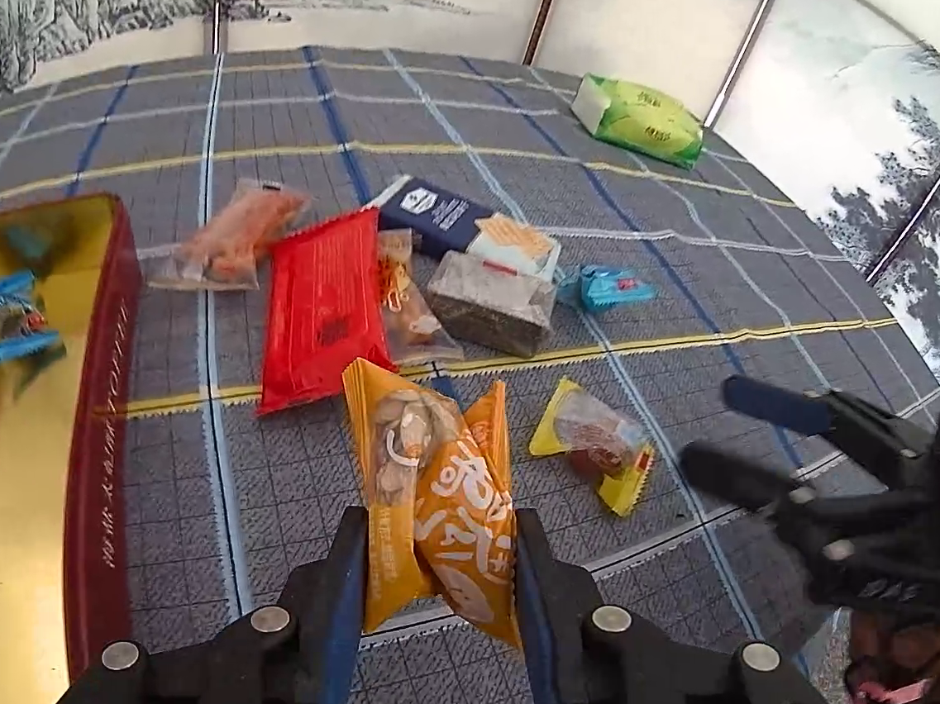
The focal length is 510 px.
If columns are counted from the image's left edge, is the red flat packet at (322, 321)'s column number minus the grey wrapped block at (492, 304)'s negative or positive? negative
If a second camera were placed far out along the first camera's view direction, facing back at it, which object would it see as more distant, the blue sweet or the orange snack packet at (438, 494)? the orange snack packet
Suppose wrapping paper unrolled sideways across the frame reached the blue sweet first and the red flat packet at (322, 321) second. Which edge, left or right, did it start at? right
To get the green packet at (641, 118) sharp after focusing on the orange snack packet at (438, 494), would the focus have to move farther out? yes
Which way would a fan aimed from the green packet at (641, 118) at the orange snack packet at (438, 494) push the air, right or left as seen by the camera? left
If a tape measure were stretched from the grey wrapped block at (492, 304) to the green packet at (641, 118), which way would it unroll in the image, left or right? right
